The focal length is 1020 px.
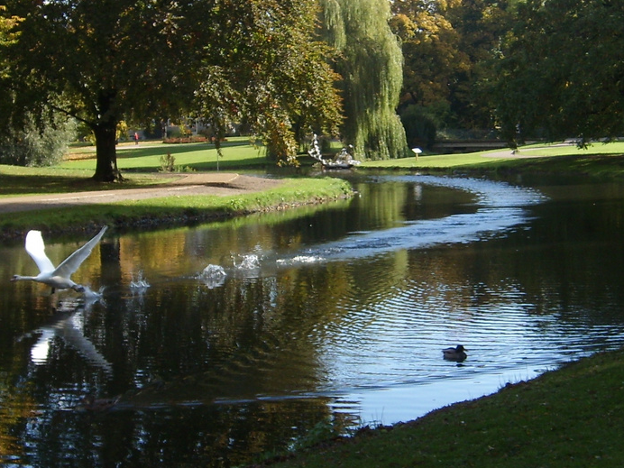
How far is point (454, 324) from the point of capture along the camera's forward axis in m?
14.7

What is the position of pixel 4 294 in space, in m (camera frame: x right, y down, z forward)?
(-5.49, 1.08, 18.37)

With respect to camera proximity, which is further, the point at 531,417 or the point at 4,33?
the point at 4,33

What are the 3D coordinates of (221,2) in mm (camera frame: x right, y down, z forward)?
(-3161, -8096, 35475)

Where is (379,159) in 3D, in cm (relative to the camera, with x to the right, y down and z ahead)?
(415, -462, 6266)

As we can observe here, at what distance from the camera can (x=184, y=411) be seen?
421 inches

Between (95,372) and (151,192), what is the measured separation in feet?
79.7

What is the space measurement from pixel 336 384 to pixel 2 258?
14064 millimetres

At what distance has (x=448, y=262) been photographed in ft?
68.5

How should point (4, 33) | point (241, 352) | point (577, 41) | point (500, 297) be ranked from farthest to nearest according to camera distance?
point (577, 41) > point (4, 33) > point (500, 297) > point (241, 352)

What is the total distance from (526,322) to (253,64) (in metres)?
24.1

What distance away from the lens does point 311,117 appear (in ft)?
132

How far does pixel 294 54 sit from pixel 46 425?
29.2m

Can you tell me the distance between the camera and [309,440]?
901 centimetres

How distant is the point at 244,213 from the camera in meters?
34.1

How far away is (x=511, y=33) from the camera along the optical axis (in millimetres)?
49647

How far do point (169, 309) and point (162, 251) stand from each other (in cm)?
790

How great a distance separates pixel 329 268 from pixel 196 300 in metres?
4.03

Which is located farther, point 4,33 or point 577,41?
point 577,41

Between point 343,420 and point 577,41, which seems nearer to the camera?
point 343,420

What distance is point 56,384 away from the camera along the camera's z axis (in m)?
12.0

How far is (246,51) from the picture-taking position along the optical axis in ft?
122

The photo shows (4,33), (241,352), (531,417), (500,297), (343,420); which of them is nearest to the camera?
(531,417)
